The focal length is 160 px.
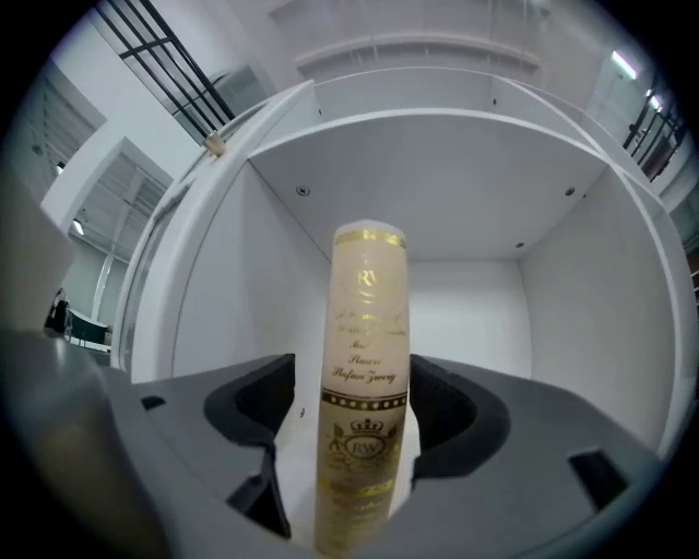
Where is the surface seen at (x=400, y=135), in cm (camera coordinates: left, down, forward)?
(-4.0, -11.3, 10.5)

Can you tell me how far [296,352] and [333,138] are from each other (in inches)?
9.46

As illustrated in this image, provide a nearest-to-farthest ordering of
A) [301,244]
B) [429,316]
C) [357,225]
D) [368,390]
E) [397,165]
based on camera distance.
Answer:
[368,390] → [357,225] → [397,165] → [301,244] → [429,316]

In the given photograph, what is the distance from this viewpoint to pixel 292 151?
123 mm

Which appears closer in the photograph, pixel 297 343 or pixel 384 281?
pixel 384 281

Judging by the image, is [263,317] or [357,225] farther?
[263,317]

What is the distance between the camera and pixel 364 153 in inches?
4.88

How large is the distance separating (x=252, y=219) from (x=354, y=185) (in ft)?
0.351

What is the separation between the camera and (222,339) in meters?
0.105

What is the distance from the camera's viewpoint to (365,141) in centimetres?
11.3

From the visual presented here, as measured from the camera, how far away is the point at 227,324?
0.112 metres

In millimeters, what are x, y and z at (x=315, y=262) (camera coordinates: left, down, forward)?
(56, -24, 262)

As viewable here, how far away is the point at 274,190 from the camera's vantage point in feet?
0.535

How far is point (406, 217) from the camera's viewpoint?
0.646 ft

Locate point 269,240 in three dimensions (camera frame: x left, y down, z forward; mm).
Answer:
(85, -39, 162)

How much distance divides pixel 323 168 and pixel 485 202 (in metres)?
0.183

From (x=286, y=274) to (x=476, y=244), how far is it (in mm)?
288

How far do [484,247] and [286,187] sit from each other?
0.306m

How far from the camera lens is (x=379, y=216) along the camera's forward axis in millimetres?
200

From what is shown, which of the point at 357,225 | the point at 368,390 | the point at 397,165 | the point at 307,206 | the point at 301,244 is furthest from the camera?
the point at 301,244

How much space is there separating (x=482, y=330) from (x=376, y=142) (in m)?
0.304

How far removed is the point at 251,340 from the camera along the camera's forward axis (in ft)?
0.442

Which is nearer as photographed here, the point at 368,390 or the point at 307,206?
the point at 368,390
